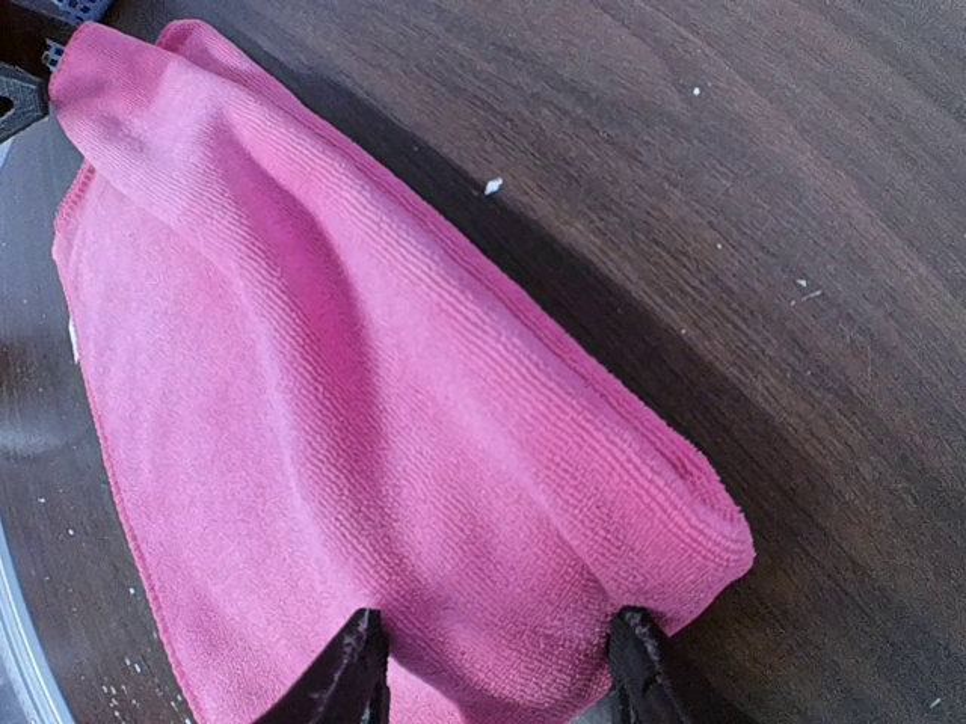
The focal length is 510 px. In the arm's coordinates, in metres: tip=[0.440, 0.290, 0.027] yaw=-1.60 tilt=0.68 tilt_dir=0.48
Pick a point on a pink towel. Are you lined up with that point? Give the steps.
Pink towel: pixel (347, 423)
Where the gripper would land if lowered straight down: (498, 632)
Error right in the image ≈ -0.028 m
Error up in the image ≈ 0.043 m
Image right, in the arm's axes = (cos(yaw), sin(yaw)) = (cos(-1.60), sin(-1.60)) = (-0.029, -1.000)
Image up, in the arm's axes = (-sin(yaw), cos(yaw)) = (1.000, -0.029)
Move = error right × image right + error up × image up = -0.028 × (-0.029, -1.000) + 0.043 × (1.000, -0.029) = (0.044, 0.027) m
Target = tip + move = (0.440, 0.290) + (0.044, 0.027) = (0.484, 0.317) m
Distance to move = √(0.044² + 0.027²) = 0.052 m
Lined up (within 0.02 m)? 0.052 ≥ 0.02, so no
